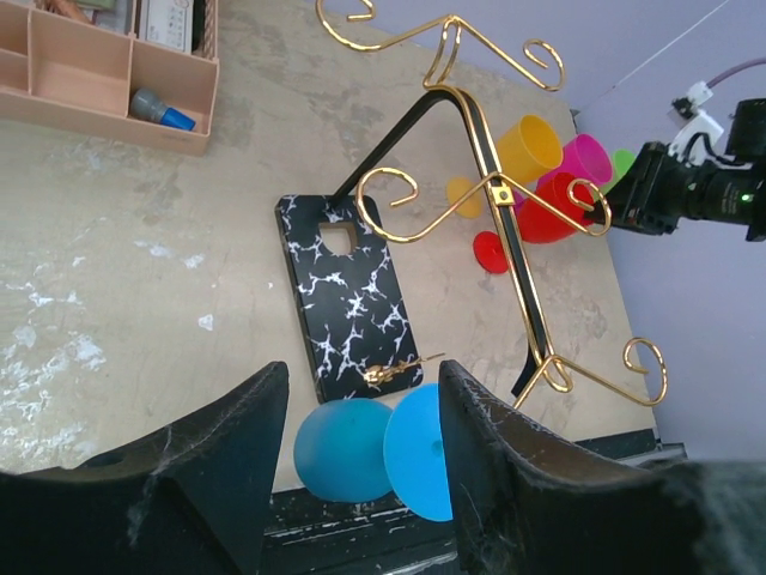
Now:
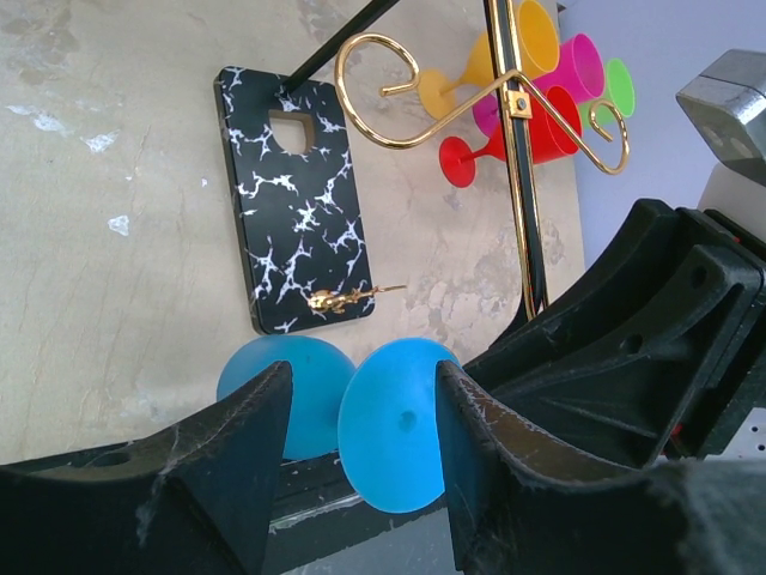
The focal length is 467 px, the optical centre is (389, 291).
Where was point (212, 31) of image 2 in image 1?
[276, 171]
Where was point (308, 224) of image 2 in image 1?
[357, 311]
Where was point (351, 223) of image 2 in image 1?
[394, 306]
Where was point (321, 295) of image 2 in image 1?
[374, 370]
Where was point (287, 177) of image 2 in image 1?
[337, 274]
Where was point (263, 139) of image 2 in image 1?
[316, 247]
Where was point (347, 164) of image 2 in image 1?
[386, 257]
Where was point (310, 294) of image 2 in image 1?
[365, 369]
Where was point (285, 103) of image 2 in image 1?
[331, 216]
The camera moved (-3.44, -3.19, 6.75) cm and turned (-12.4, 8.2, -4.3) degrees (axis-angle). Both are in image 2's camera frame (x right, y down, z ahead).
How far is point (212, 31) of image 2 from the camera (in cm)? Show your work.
Same point in image 1: (276, 171)
Lens distortion: small
With the camera's turn undone = (276, 171) rotated by (12.4, -8.2, 4.3) degrees = (203, 33)
Parallax in x = 203 - 212 = -9 px, too small to triangulate
Depth by eye ~ 45.5 cm
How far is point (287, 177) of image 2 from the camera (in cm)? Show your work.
Same point in image 1: (337, 274)
Lens distortion: small
With the camera's turn undone = (337, 274) rotated by (12.4, -8.2, 4.3) degrees = (270, 162)
Parallax in x = 270 - 287 = -17 px
Pixels from centre = 270 - 389 = -119 px
Depth = (focal length * move right - pixels from centre * move ahead) / parallax = (467 * (-3.44) - (-119) * 6.75) / (-17) = (-1606.48 - (-803.25)) / (-17) = -803.23 / (-17) = 47.2 cm
